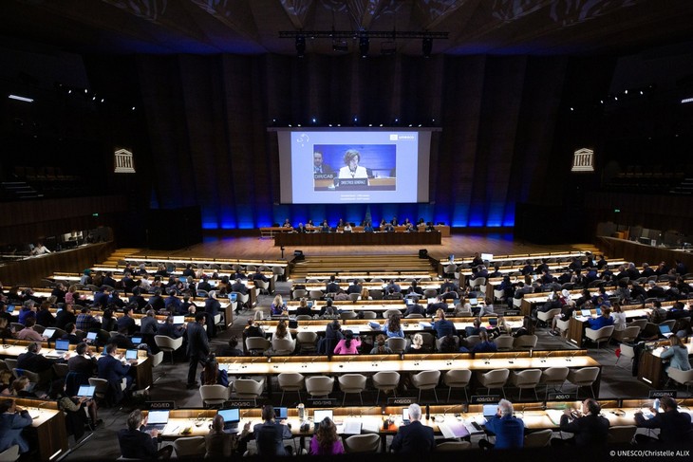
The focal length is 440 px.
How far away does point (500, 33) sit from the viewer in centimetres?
1841

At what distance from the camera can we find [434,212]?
24.5m

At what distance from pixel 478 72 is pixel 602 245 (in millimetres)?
10322

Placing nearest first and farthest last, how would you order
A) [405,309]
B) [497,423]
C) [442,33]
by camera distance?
1. [497,423]
2. [405,309]
3. [442,33]

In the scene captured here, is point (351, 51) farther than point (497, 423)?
Yes

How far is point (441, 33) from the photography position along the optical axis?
644 inches

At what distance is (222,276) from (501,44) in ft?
52.9

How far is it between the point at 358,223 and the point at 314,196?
3261mm

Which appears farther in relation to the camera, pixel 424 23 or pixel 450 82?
pixel 450 82

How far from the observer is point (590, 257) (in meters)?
16.2

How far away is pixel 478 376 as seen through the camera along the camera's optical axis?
295 inches

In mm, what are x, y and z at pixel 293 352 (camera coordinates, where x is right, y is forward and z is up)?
(-1106, 9141, -2550)

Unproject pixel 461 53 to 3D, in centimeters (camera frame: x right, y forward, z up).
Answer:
(579, 2188, 892)

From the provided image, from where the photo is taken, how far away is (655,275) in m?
13.4

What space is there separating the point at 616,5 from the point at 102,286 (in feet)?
58.9

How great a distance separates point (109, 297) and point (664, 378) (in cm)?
1252

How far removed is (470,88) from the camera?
22578mm

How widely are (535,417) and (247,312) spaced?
9106 millimetres

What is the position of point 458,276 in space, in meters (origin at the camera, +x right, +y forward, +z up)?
(3.90, 15.12, -1.58)

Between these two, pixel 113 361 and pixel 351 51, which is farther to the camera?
pixel 351 51

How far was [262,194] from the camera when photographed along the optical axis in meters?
23.9

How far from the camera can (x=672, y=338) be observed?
742cm

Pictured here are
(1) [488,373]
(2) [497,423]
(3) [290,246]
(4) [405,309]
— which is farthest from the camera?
(3) [290,246]
